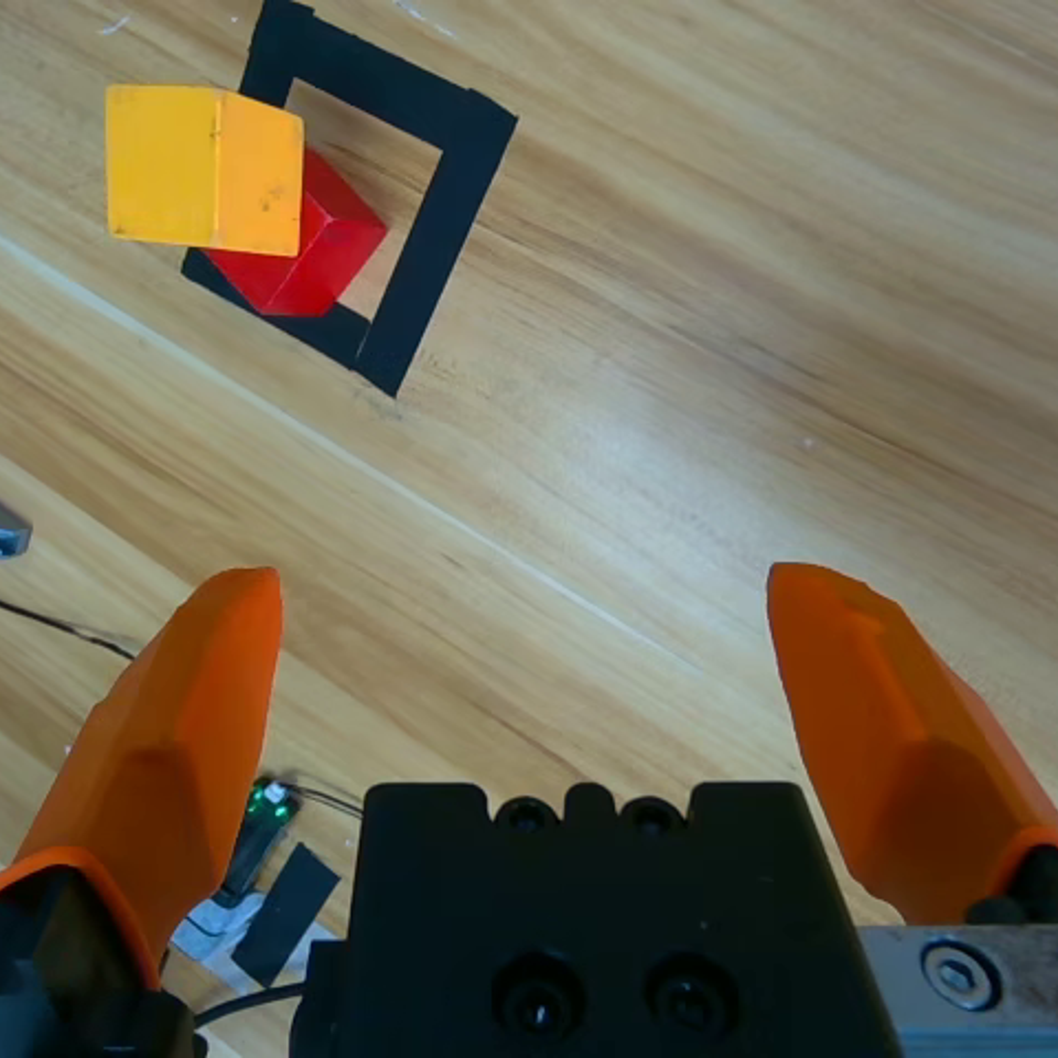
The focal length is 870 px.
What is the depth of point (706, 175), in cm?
25.9
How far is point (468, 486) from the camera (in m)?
0.312
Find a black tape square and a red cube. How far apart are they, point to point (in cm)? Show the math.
Black tape square: at (437, 203), depth ≈ 29.0 cm
Red cube: at (305, 247), depth ≈ 26.7 cm
Gap in the image plane ≈ 4.6 cm
Depth gap = 29.0 − 26.7 = 2.3 cm
Total distance = √(gap in the image plane² + depth gap²) = √(4.6² + 2.3²) = 5.1 cm
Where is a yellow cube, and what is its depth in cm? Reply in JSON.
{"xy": [203, 166], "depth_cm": 22.8}
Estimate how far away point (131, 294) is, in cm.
34.4
